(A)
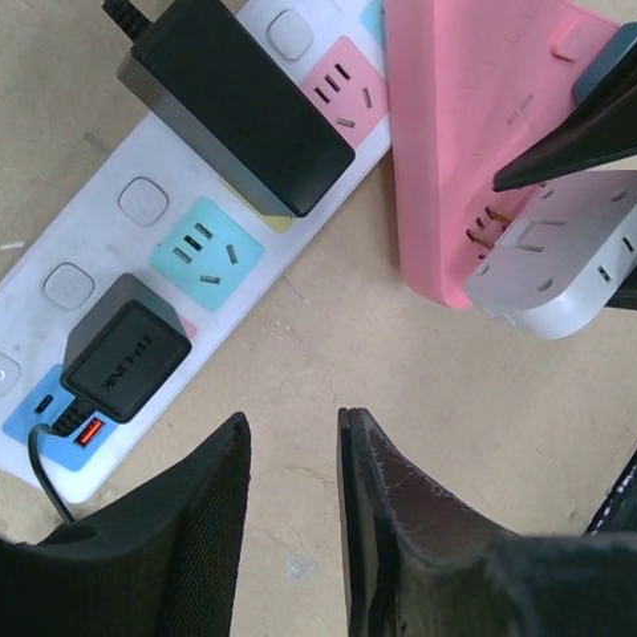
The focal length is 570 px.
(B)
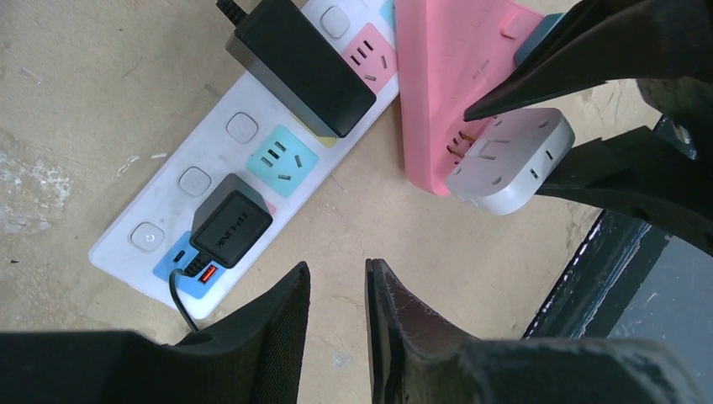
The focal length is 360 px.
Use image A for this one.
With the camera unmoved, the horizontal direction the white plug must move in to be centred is left.
